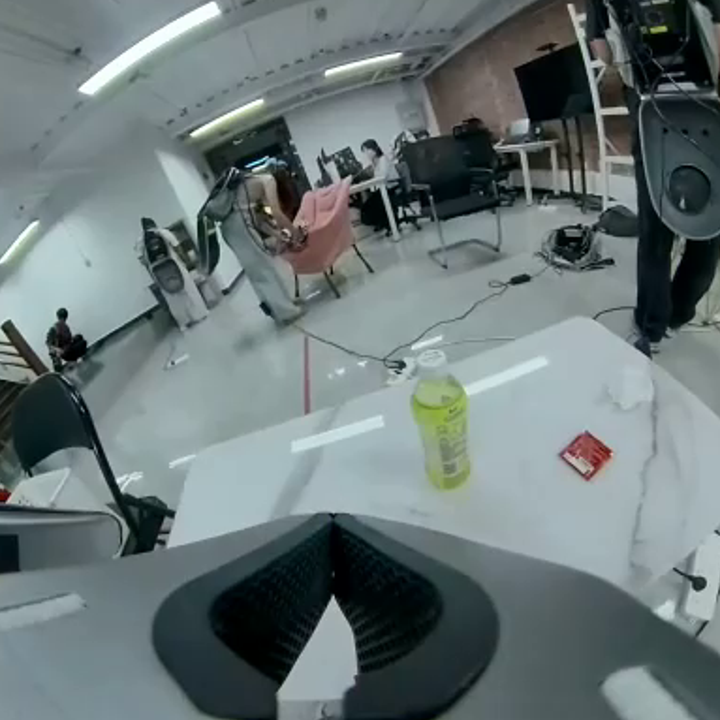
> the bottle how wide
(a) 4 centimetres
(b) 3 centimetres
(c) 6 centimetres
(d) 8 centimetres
(c) 6 centimetres
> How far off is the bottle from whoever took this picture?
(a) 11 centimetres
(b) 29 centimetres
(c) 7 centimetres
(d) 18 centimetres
(b) 29 centimetres
